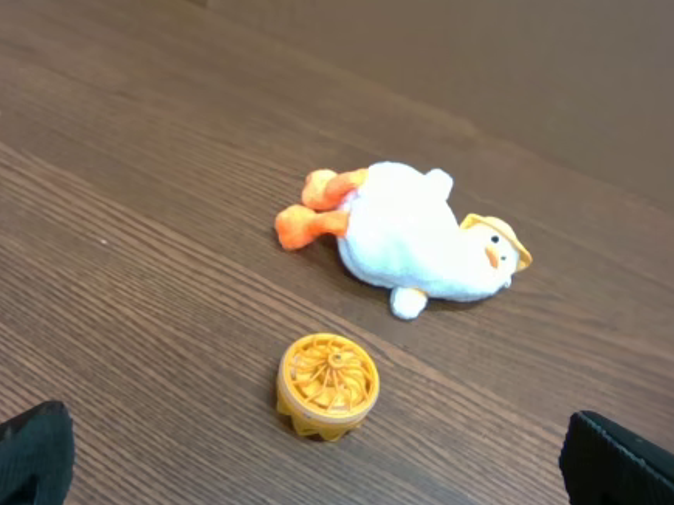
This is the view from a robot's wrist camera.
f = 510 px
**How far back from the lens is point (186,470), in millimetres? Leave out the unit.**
224

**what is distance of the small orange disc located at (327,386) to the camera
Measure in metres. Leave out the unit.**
0.247

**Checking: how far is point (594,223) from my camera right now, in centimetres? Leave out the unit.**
49.4

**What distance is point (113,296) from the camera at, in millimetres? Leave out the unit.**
281

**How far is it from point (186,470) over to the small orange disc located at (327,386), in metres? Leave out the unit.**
0.074

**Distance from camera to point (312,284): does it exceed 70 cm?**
No.

